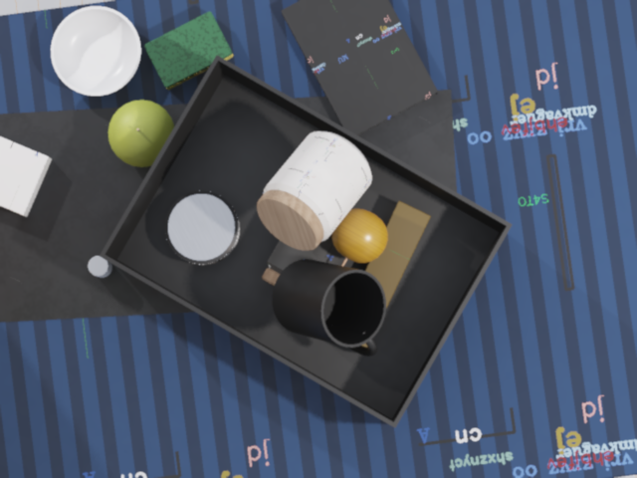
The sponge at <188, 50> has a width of 0.06 m.
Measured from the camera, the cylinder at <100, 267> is 2.31 m away.
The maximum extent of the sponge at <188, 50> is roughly 0.09 m.
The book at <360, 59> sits 2.34 m from the camera.
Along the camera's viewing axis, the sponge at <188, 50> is 2.34 m out.
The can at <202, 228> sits 2.31 m from the camera.
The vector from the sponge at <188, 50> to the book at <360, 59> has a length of 0.20 m.
